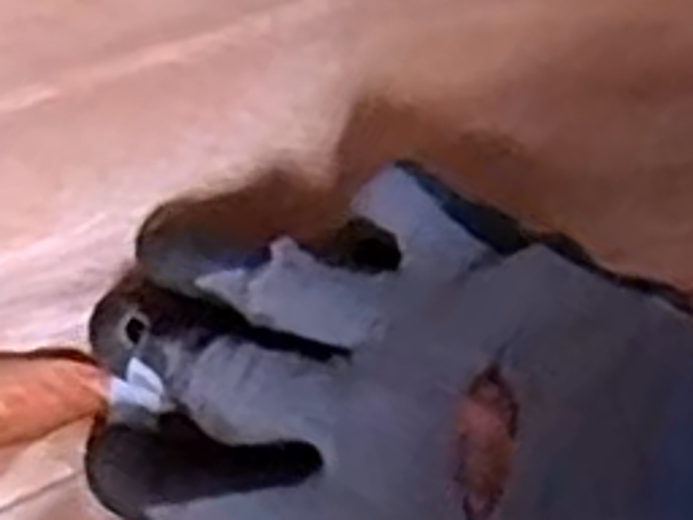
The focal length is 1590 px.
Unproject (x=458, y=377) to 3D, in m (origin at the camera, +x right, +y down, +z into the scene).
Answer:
(0.024, 0.026, 0.345)

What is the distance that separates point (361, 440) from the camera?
350mm

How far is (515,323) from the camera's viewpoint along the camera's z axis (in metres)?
0.346

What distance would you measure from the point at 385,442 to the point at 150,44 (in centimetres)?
15.0

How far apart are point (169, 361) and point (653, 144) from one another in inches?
5.56

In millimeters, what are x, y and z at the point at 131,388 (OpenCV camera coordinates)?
(-55, 33, 408)

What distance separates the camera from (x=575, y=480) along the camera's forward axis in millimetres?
337

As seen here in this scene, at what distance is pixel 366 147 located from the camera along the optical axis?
16.84 inches

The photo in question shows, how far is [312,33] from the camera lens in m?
0.441

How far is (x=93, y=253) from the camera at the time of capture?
0.423 meters

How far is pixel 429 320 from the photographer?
353 mm

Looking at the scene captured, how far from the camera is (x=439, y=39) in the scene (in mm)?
439

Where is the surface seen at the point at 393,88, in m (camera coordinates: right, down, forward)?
(0.013, -0.047, 0.435)

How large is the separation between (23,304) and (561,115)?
15.1 cm

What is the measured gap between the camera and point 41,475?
15.83 inches

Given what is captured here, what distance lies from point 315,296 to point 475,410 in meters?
0.055

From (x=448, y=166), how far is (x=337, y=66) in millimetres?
43
